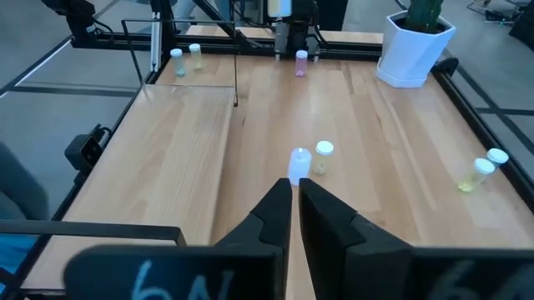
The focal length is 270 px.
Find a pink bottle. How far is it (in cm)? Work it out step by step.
Location: (301, 57)
Endpoints: (301, 50), (301, 77)
Span in the image = 77 - 50 = 27 px
Real span ≈ 6.5 cm
Depth = focal length × real span / span in the image = 270 × 6.5 / 27 = 65.0 cm
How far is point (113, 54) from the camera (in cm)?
252.7
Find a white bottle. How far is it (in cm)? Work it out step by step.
Location: (301, 155)
Endpoints: (288, 165), (309, 169)
Span in the image = √((309 - 288)² + (169 - 165)²) = 21 px
Real span ≈ 3.3 cm
Depth = focal length × real span / span in the image = 270 × 3.3 / 21 = 42.4 cm
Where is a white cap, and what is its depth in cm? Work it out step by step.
Location: (497, 155)
Endpoints: (487, 152), (508, 159)
Span in the image = √((508 - 487)² + (159 - 152)²) = 22 px
Real span ≈ 3.4 cm
Depth = focal length × real span / span in the image = 270 × 3.4 / 22 = 41.7 cm
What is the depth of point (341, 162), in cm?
49.5
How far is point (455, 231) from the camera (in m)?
0.404
